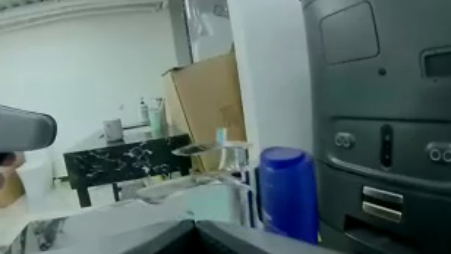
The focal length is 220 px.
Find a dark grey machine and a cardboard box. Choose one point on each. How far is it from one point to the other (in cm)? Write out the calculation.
Dark grey machine: at (375, 66), depth ~ 38.4 cm
Cardboard box: at (204, 93), depth ~ 84.5 cm
Offset in the image plane ~ 34.6 cm
Depth offset = 84.5 - 38.4 = 46.1 cm
Total distance = sqrt(offset in the image plane**2 + depth offset**2) = sqrt(34.6**2 + 46.1**2) = 57.6 cm
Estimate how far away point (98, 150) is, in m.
0.806
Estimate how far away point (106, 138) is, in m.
0.927
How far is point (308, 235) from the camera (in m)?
0.148
